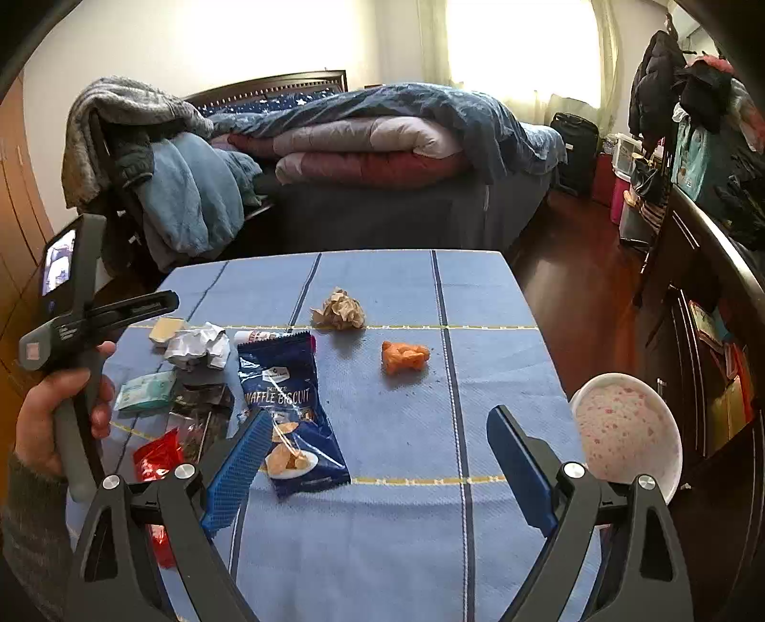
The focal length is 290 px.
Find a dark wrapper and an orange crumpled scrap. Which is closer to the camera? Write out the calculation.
Dark wrapper: at (203, 407), depth ≈ 21.6 cm
Orange crumpled scrap: at (404, 357), depth ≈ 24.3 cm
Comparison: 21.6 < 24.3
Closer to the camera: dark wrapper
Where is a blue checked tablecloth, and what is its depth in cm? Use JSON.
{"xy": [407, 430], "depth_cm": 21.9}
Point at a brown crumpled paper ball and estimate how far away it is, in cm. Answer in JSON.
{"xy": [341, 310], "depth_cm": 27.6}
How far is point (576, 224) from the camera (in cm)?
159.8
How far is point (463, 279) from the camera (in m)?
0.354
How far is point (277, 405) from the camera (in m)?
0.219
